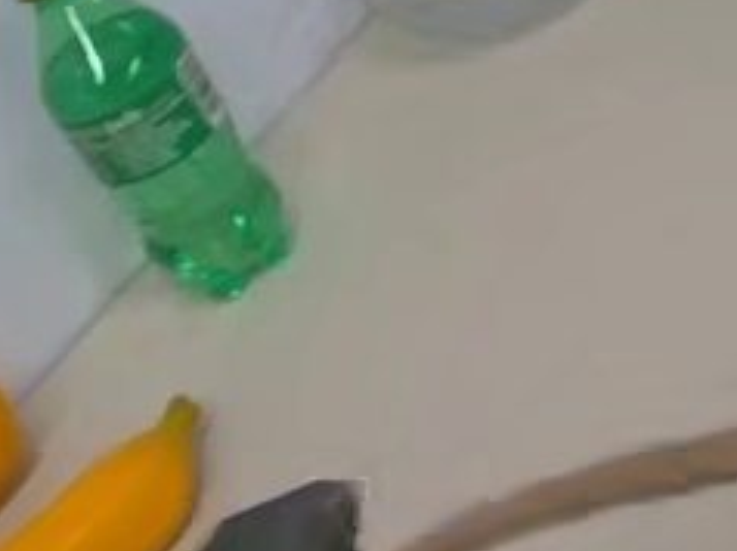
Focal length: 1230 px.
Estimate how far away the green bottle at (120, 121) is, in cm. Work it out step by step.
Actual size ≈ 5.7 cm
Edge pixels: (79, 151), (198, 67)
Size in pixels = √((198 − 79)² + (151 − 67)²) = 146 px
Depth = focal length × actual size ÷ size in pixels = 1230 × 5.7 ÷ 146 = 48.0 cm
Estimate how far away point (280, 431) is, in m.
0.45
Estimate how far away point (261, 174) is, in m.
0.53
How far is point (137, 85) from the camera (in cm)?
46.5
